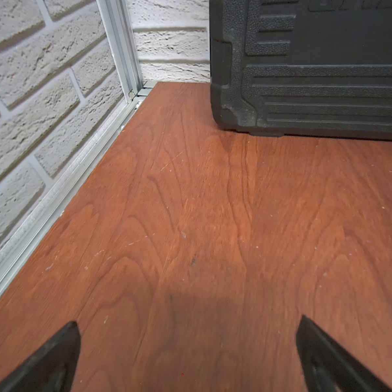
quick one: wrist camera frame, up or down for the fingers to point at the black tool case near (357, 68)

up

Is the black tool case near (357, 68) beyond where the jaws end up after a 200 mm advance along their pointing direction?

no

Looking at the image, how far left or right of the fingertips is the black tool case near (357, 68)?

148 mm right

